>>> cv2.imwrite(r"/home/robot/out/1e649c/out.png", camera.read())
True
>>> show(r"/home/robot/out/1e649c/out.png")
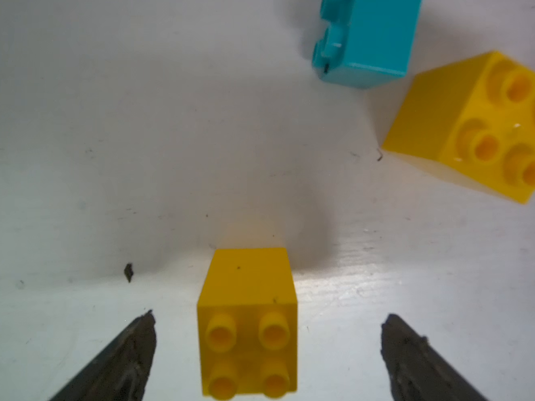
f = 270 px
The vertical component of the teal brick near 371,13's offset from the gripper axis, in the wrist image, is 9.2 cm up.
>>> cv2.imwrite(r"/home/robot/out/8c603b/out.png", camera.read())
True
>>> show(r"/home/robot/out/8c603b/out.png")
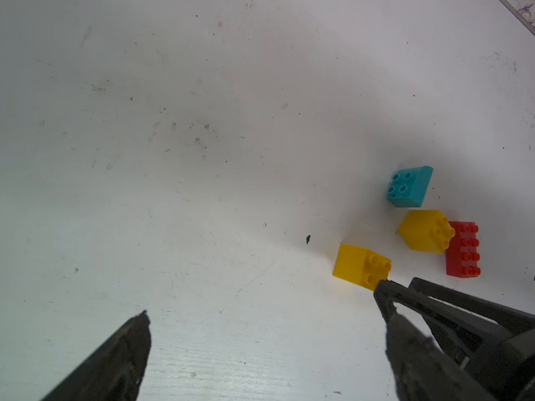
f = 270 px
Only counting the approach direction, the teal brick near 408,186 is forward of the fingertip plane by 20.0 cm.
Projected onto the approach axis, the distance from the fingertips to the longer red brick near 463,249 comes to 19.9 cm.
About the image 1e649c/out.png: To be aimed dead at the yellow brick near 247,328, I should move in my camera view up.
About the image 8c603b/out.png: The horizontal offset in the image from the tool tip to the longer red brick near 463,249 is 24.1 cm to the right.
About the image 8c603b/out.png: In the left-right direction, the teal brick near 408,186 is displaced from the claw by 15.5 cm to the right.
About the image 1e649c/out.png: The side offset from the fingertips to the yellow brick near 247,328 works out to 0.7 cm to the left.
